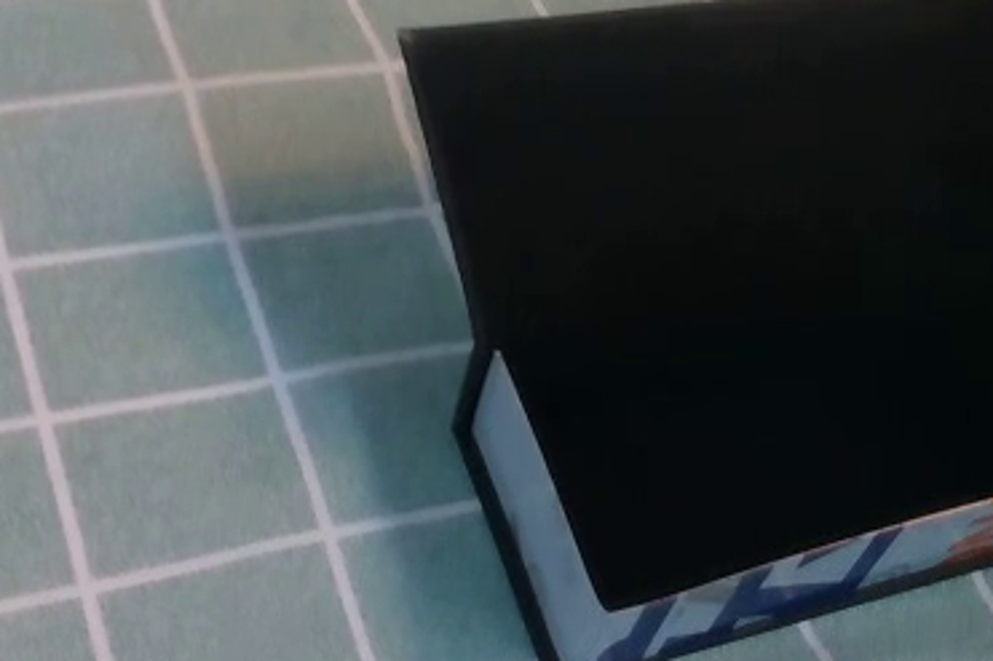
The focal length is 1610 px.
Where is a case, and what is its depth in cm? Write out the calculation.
Pixel: (788, 314)
Edges: (725, 1), (895, 590)
Size in pixels = √((895 − 725)² + (590 − 1)²) = 613 px
Real size ≈ 13.8 cm
Depth = focal length × real size ÷ size in pixels = 1610 × 13.8 ÷ 613 = 36.2 cm
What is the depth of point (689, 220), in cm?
34.7
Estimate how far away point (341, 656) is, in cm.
33.1
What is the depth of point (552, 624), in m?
0.34
